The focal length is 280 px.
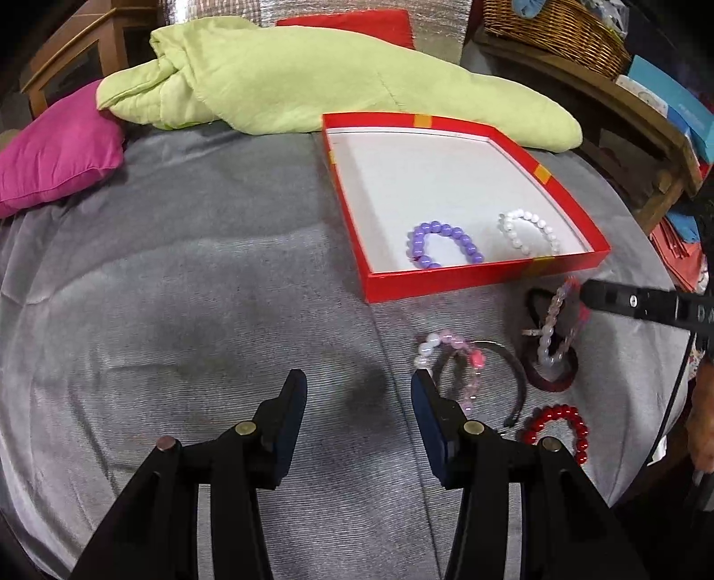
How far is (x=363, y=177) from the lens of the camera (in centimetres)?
24.7

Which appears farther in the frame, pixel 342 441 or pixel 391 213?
pixel 391 213

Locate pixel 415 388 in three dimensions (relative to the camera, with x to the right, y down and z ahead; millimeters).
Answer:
(25, 36, 113)

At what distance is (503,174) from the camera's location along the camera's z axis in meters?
0.276

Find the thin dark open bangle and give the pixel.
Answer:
[513, 379]

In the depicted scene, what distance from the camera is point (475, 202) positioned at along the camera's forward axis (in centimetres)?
23.5

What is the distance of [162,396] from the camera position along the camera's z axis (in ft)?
0.438

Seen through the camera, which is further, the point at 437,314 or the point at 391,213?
the point at 391,213

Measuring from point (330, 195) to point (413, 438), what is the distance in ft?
0.695

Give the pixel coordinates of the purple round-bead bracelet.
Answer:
(442, 245)

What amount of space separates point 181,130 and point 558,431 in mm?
562

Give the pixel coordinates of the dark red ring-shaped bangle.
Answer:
(553, 370)

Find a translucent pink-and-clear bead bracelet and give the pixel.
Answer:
(557, 321)

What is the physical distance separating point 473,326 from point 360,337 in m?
0.075

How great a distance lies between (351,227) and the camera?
0.180m

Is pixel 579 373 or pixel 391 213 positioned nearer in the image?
pixel 579 373

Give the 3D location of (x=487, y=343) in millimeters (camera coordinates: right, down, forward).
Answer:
(85, 24, 163)

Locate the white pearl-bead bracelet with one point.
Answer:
(529, 232)

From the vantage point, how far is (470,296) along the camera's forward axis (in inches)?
7.15

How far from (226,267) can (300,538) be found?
188 mm

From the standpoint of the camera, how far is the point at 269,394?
14.2cm

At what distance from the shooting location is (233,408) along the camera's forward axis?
13.6 centimetres
